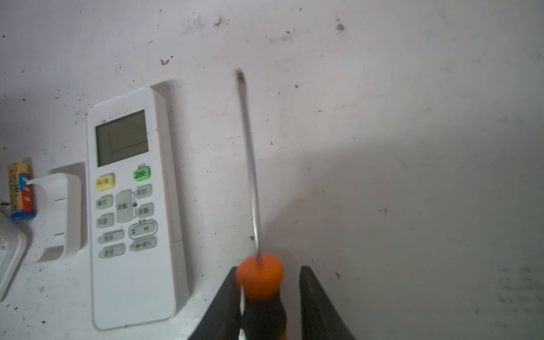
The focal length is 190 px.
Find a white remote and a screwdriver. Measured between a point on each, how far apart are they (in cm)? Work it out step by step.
White remote: at (140, 292), depth: about 10.3 cm
Screwdriver: at (259, 273), depth: about 7.9 cm
Gap in the image plane: about 7.0 cm
Depth gap = 10.3 - 7.9 = 2.4 cm
Distance = sqrt(gap in the image plane^2 + depth gap^2) = sqrt(7.0^2 + 2.4^2) = 7.4 cm
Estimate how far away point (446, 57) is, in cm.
10.7
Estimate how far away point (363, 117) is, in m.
0.110
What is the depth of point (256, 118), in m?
0.122
